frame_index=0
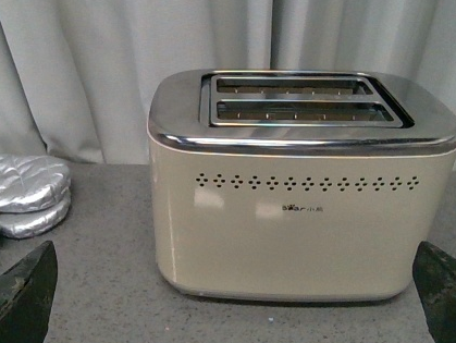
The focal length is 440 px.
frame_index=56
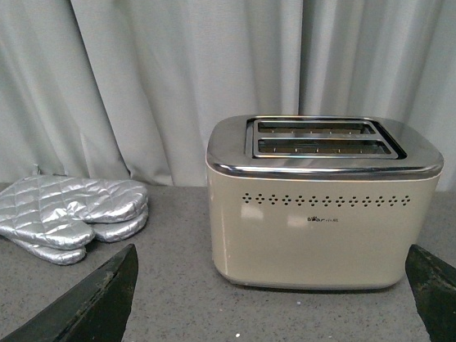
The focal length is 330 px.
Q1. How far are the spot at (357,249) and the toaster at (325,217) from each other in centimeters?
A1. around 6.1 cm

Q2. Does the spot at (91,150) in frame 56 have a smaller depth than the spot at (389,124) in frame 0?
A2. no

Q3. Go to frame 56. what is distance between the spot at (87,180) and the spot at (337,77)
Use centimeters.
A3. around 46.2 cm

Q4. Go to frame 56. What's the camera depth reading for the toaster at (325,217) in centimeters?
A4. around 33.3 cm

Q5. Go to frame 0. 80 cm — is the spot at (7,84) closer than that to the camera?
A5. yes

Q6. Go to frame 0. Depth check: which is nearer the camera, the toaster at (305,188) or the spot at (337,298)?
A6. the toaster at (305,188)

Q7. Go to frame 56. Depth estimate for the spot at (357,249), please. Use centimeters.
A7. around 35.3 cm

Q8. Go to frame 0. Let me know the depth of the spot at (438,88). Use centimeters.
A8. around 60.6 cm

